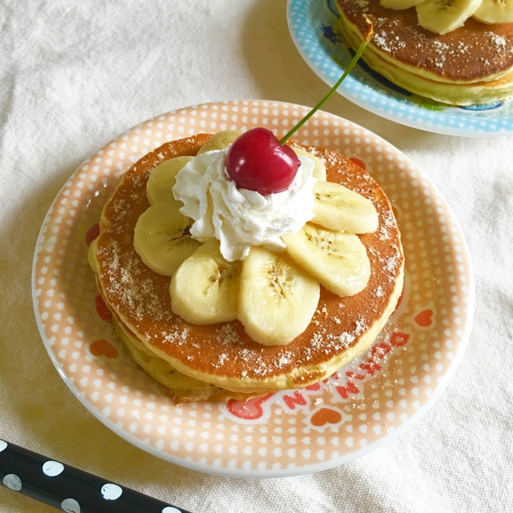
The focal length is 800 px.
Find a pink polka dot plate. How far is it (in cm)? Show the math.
Pixel: (276, 415)
Edges: (36, 302), (469, 331)
Size in the image = sqrt((469 - 36)**2 + (331 - 302)**2) = 434 px
Physical size ~ 16.1 cm
Distance from the camera = focal length * physical size / size in the image = 800 * 16.1 / 434 = 29.7 cm
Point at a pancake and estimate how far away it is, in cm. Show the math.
Pixel: (230, 339)
Edges: (99, 290), (392, 308)
Size in the image = sqrt((392 - 99)**2 + (308 - 290)**2) = 294 px
Physical size ~ 10.6 cm
Distance from the camera = focal length * physical size / size in the image = 800 * 10.6 / 294 = 28.8 cm
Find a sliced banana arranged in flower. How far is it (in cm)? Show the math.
Pixel: (264, 269)
Edges: (135, 250), (368, 263)
Size in the image = sqrt((368 - 135)**2 + (263 - 250)**2) = 233 px
Physical size ~ 8.4 cm
Distance from the camera = focal length * physical size / size in the image = 800 * 8.4 / 233 = 28.8 cm
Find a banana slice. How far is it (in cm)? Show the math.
Pixel: (276, 297)
Edges: (265, 249), (285, 344)
Size in the image = sqrt((285 - 265)**2 + (344 - 249)**2) = 97 px
Physical size ~ 3.4 cm
Distance from the camera = focal length * physical size / size in the image = 800 * 3.4 / 97 = 28.0 cm
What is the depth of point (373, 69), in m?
0.39
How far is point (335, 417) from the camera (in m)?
0.29
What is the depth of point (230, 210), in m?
0.28
